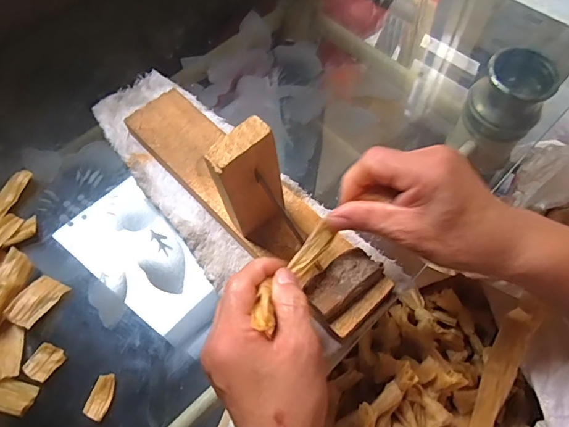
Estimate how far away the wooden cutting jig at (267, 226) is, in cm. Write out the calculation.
Edges: (163, 94), (381, 313)
Real span ≈ 23.1 cm
Span in pixels = √((381 - 163)² + (313 - 94)²) = 309 px
Focal length ≈ 440 px
Distance from the camera = focal length × real span / span in pixels = 440 × 23.1 / 309 = 32.9 cm
